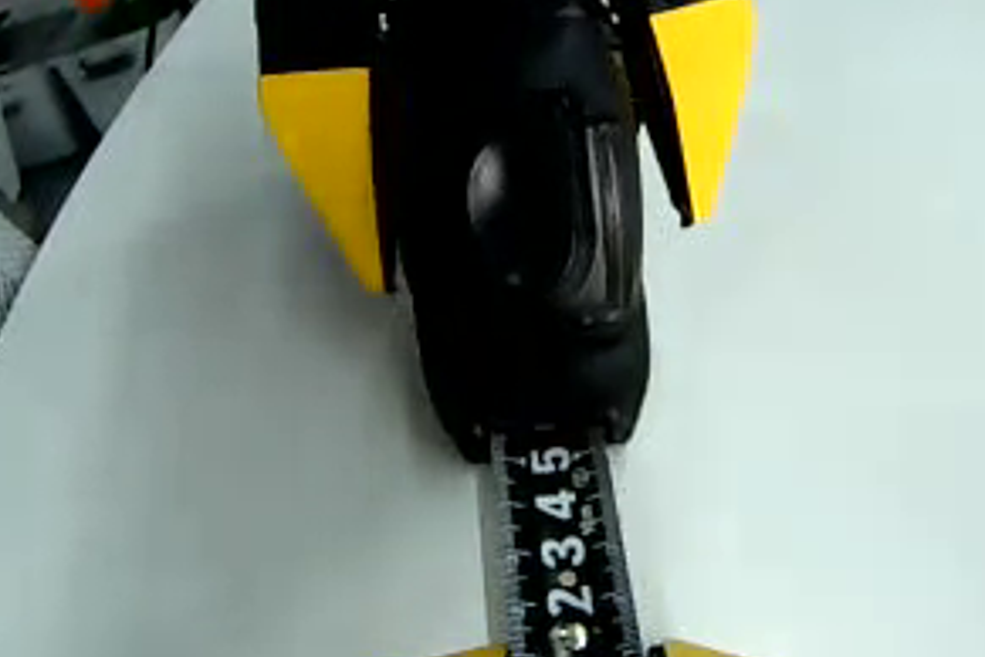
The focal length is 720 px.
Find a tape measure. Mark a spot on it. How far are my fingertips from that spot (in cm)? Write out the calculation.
Where the fingertips would meet: pixel (604, 626), depth: about 12.5 cm
Tape measure: pixel (570, 634), depth: about 11.7 cm
Forward = object depth - fingertip depth = 11.7 - 12.5 = -0.8 cm
Right of the fingertips: about -0.6 cm
Down from the fingertips: about -0.2 cm
Total distance = sqrt(forward^2 + right^2 + down^2) = sqrt((-0.8)^2 + (-0.6)^2 + (-0.2)^2) = 1.0 cm
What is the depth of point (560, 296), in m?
0.12
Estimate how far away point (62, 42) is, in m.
1.05
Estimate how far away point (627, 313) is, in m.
0.13
